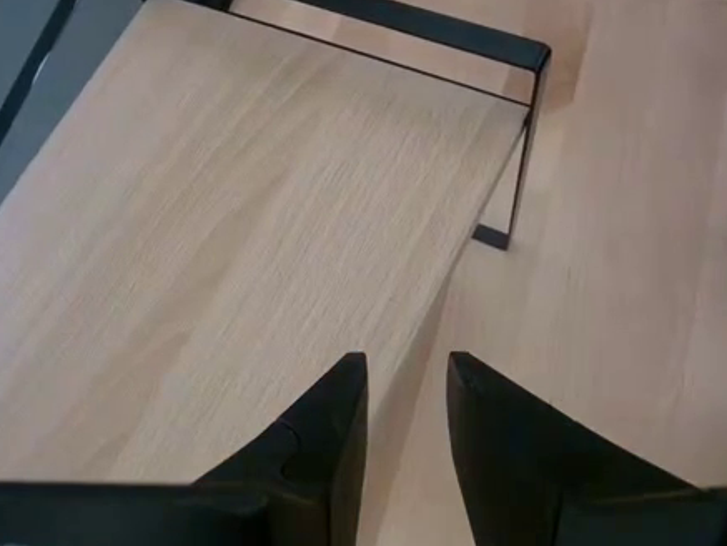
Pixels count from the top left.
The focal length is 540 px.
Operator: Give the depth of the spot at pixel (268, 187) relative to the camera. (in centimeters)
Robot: 21.9 cm
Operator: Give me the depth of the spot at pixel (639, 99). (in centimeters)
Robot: 36.8 cm
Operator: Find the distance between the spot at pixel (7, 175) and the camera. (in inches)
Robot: 59.3 in
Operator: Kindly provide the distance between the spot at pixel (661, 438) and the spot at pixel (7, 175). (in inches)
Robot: 68.0 in
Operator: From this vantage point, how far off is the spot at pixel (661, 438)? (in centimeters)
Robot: 29.6 cm
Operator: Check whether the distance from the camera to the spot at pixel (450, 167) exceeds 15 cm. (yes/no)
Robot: Yes
